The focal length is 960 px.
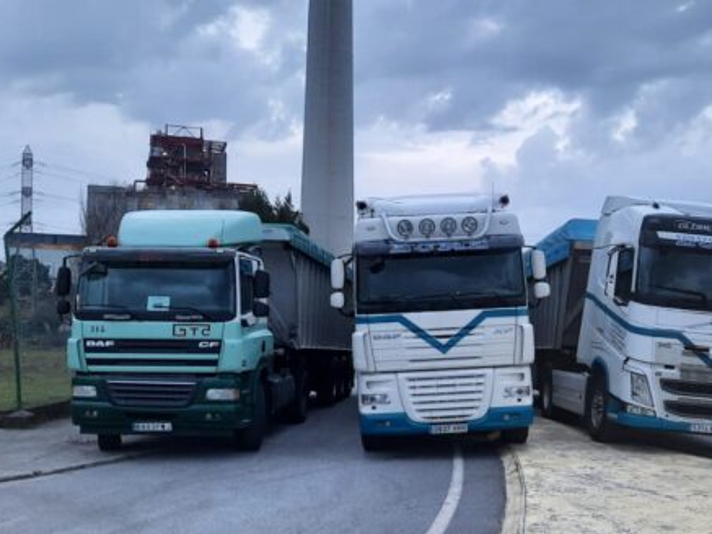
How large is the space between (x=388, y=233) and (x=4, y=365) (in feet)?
44.2

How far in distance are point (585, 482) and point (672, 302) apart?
381 cm

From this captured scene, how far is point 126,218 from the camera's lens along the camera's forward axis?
14532mm

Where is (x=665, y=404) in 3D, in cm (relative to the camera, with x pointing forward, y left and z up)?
(1275, -422, -187)

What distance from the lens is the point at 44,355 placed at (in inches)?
862

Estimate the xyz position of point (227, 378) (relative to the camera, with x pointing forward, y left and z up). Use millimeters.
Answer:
(12726, 1681, -1471)

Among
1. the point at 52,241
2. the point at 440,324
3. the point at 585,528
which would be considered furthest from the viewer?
the point at 52,241

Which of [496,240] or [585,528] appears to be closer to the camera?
[585,528]

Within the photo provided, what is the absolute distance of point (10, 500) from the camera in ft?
32.1

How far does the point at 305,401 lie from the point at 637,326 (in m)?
8.05

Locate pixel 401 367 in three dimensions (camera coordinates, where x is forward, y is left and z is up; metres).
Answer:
(12.55, -0.60, -1.32)

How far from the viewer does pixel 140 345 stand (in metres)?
12.8

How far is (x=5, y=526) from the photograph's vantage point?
8.47 metres

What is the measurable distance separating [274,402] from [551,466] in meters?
5.05

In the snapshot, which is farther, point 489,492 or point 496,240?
point 496,240

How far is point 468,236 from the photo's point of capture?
42.8 feet

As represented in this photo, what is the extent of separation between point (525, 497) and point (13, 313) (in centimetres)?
1090

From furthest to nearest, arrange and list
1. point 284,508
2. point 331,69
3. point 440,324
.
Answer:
point 331,69, point 440,324, point 284,508

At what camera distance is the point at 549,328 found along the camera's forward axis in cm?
1865

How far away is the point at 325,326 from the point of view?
21113 millimetres

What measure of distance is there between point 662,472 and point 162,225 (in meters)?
7.83

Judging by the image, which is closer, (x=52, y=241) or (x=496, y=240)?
(x=496, y=240)

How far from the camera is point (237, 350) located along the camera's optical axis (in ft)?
42.3
